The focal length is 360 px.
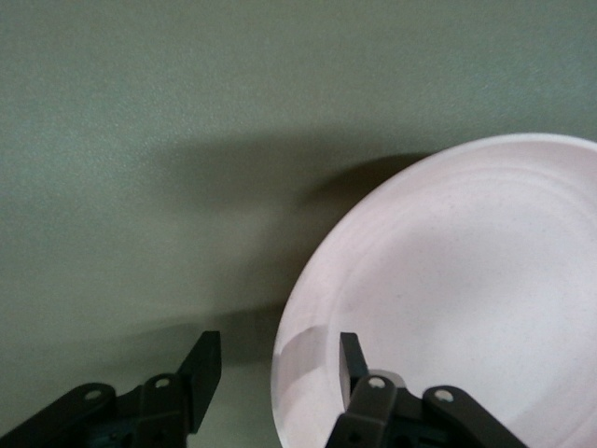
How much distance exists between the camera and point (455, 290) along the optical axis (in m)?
0.176

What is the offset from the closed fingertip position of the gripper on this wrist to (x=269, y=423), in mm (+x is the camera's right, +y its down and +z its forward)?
(-6, 35, 15)

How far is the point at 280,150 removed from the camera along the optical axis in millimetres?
155

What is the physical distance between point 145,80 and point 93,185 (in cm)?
4.7

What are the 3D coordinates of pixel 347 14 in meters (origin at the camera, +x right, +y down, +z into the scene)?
(0.019, -0.088, 0.148)

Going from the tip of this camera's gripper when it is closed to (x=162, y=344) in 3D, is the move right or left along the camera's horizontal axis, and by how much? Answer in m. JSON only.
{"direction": "left", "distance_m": 0.053}

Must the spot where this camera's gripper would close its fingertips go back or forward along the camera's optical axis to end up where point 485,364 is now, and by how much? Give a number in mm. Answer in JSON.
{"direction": "forward", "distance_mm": 22}

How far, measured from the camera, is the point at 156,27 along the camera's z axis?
5.48 inches

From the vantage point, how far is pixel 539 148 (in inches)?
5.77

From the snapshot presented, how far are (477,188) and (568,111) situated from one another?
0.197 ft

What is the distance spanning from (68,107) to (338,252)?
4.80 inches

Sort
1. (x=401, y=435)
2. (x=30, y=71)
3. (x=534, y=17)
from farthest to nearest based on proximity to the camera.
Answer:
1. (x=534, y=17)
2. (x=30, y=71)
3. (x=401, y=435)

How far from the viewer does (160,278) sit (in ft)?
0.519

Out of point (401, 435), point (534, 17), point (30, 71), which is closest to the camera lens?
point (401, 435)

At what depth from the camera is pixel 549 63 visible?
6.48 inches

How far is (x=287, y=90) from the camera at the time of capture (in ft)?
0.494

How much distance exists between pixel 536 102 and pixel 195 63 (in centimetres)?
15.4

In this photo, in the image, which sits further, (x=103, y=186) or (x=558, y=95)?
(x=558, y=95)

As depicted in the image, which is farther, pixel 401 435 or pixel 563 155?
pixel 563 155

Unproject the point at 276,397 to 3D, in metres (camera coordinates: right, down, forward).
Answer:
(-0.010, 0.070, 0.149)

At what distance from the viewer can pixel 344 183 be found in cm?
16.2

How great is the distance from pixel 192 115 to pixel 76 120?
0.045 m

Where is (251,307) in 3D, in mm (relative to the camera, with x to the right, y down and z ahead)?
(-23, 37, 167)

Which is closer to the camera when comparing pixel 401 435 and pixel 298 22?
pixel 401 435

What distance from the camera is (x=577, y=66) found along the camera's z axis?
0.167 metres

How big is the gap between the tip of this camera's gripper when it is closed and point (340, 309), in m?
0.038

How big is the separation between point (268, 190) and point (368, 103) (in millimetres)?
58
